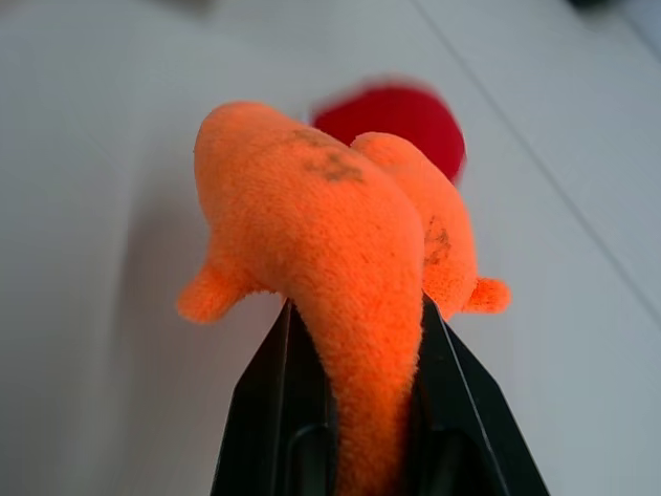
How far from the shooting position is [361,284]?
0.205 feet

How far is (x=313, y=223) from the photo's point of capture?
0.225ft

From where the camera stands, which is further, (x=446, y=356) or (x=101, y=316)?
(x=101, y=316)

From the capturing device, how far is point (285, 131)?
9.5 centimetres

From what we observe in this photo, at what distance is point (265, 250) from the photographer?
0.077 meters

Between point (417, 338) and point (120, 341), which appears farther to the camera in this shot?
point (120, 341)

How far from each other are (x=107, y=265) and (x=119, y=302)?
16 mm

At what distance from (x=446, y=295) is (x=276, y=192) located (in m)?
0.058

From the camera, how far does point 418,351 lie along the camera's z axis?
0.209 feet

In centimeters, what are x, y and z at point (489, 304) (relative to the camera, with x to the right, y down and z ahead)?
(5.7, 2.0, 14.8)

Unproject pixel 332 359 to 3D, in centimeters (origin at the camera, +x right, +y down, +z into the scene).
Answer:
(0.0, 1.6, 6.2)

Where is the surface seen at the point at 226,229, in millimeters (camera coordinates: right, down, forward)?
(-22, -4, 89)

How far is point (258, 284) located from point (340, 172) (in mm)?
31

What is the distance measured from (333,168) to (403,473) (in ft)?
0.170

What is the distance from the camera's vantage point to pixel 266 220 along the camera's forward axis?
0.252 ft

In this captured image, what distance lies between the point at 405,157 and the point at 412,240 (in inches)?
2.13

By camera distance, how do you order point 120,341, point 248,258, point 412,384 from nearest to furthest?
point 412,384 → point 248,258 → point 120,341

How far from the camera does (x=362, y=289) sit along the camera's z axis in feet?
0.204

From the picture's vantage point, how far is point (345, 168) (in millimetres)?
78

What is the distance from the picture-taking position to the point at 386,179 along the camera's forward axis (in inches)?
3.11

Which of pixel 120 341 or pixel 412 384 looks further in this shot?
pixel 120 341

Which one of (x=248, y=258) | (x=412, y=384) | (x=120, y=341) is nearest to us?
(x=412, y=384)

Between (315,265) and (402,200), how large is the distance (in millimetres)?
22
